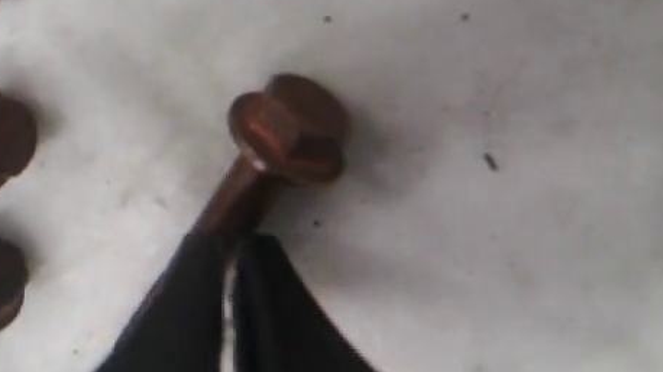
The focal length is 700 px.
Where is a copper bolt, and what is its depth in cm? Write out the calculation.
Pixel: (288, 128)
Edges: (261, 218), (305, 79)
Size in the image = √((305 - 261)² + (218 - 79)²) = 146 px
True size ≈ 2.4 cm
Depth = focal length · true size / size in the image = 700 · 2.4 / 146 = 11.5 cm
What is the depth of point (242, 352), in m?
0.102
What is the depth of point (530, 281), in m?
0.114
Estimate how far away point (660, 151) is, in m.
0.103
